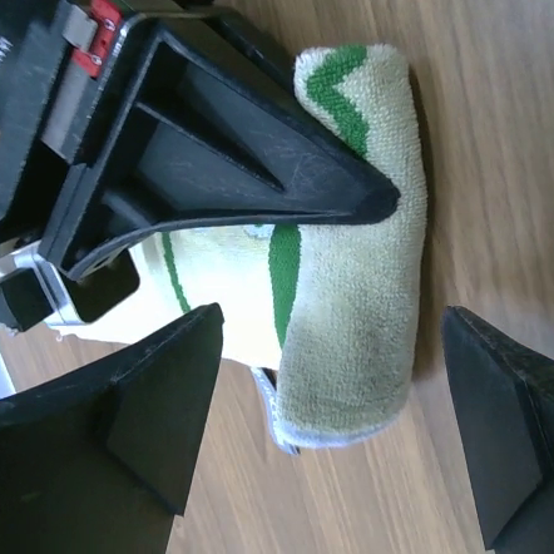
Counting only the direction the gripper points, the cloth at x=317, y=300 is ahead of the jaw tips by 0.3 inches.
